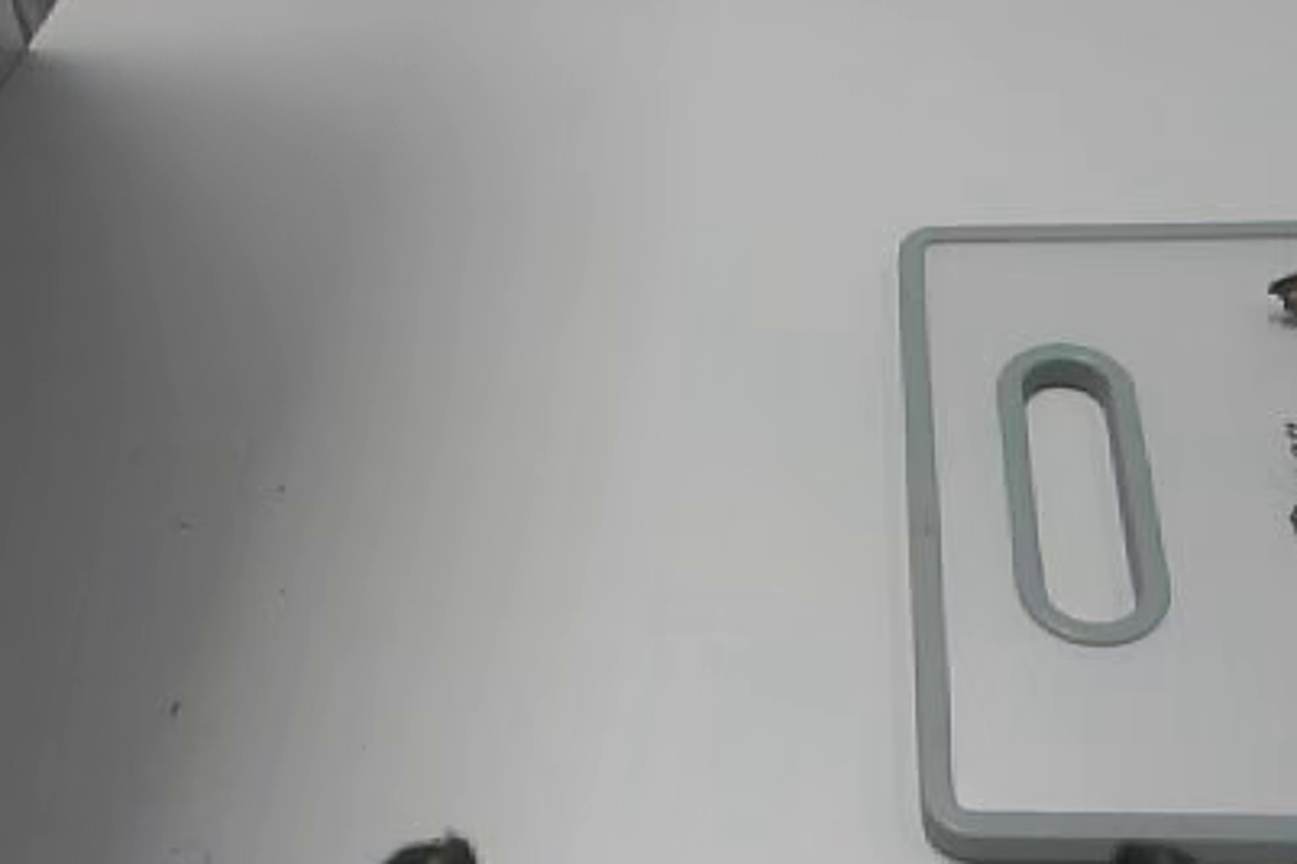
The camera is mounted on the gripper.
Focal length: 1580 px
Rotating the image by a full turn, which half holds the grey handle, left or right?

right

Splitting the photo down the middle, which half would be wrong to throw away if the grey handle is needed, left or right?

right

